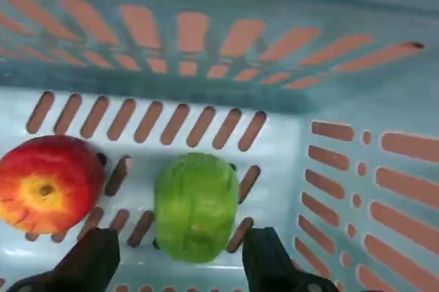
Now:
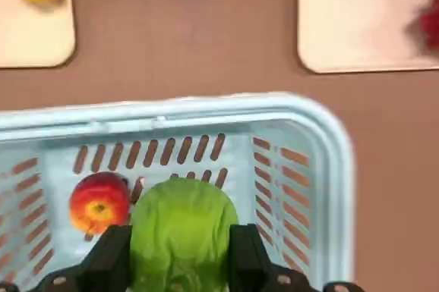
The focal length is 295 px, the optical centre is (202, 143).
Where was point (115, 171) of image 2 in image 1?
[89, 139]
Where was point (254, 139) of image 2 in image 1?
[316, 124]
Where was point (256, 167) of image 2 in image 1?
[309, 171]
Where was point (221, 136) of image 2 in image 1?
[260, 117]
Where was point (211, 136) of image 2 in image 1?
[245, 112]
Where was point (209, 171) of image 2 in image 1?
[232, 166]
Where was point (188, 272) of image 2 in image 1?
out of view
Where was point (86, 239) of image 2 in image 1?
[27, 237]
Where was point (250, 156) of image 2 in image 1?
[300, 153]
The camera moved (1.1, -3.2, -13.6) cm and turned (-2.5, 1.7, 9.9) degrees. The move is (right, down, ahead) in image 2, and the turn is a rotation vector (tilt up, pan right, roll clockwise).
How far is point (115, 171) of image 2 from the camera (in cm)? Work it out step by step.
Same point in image 1: (89, 139)
Lens distortion: small
Without the rotation = (89, 139) rotated by (2.5, -1.7, -9.9) degrees = (79, 147)
Disparity in x = 79 - 115 = -36 px
Pixels from centre = 79 - 202 = -123 px
Depth = (focal length * move right - pixels from centre * move ahead) / disparity = (295 * 1.1 - (-123) * (-13.6)) / (-36) = (324.5 - 1672.8) / (-36) = -1348.3 / (-36) = 37.5 cm
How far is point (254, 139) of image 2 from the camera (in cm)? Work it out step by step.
Same point in image 1: (316, 124)
Lens distortion: small
Without the rotation = (316, 124) rotated by (2.5, -1.7, -9.9) degrees = (301, 93)
Disparity in x = 301 - 254 = 47 px
Pixels from centre = 301 - 202 = 99 px
Depth = (focal length * move right - pixels from centre * move ahead) / disparity = (295 * 1.1 - 99 * (-13.6)) / 47 = (324.5 - (-1346.4)) / 47 = 1670.9 / 47 = 35.6 cm
